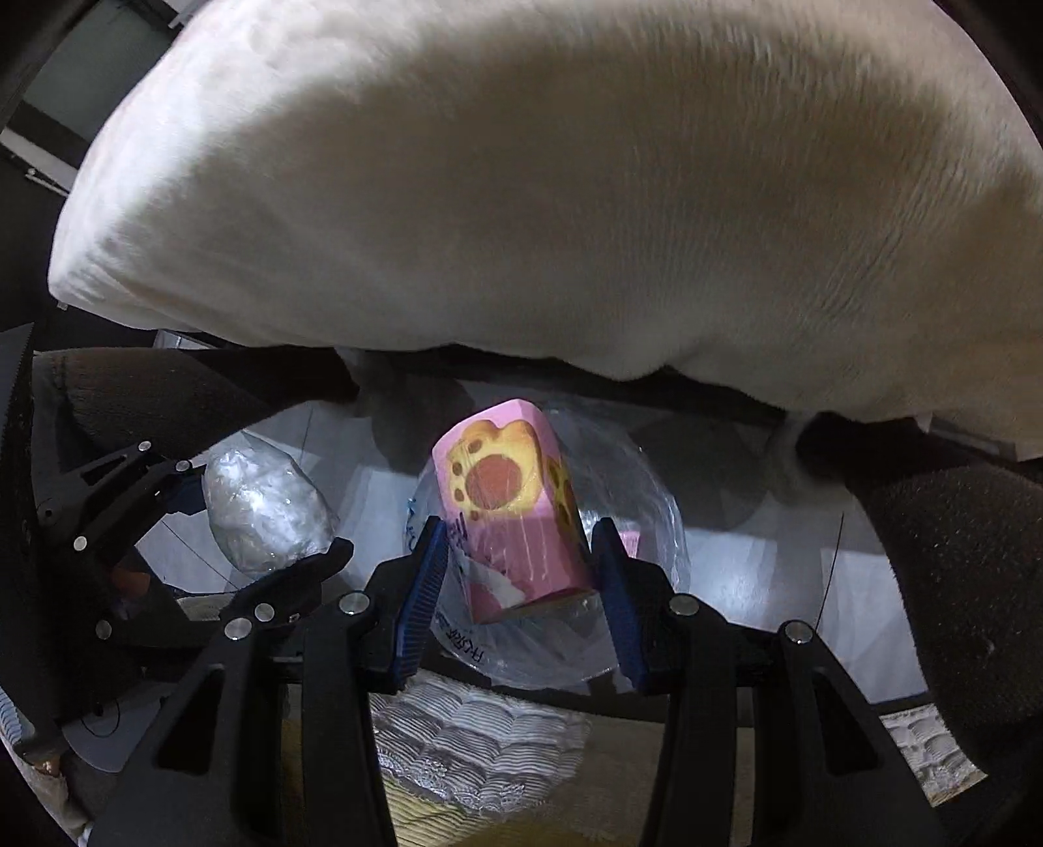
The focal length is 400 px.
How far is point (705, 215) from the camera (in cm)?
6.6
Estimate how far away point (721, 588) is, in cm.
39.3
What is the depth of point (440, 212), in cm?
8.5
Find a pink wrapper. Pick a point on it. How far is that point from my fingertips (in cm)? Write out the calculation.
Where the fingertips would meet: pixel (519, 543), depth ≈ 12.9 cm
Pink wrapper: pixel (505, 487), depth ≈ 10.8 cm
Forward = object depth - fingertip depth = 10.8 - 12.9 = -2.1 cm
Right of the fingertips ≈ -0.4 cm
Down from the fingertips ≈ -2.2 cm
Distance = sqrt(forward^2 + right^2 + down^2) = sqrt((-2.1)^2 + (-0.4)^2 + (-2.2)^2) = 3.1 cm
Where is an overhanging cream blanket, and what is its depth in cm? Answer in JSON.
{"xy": [783, 201], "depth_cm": 5.3}
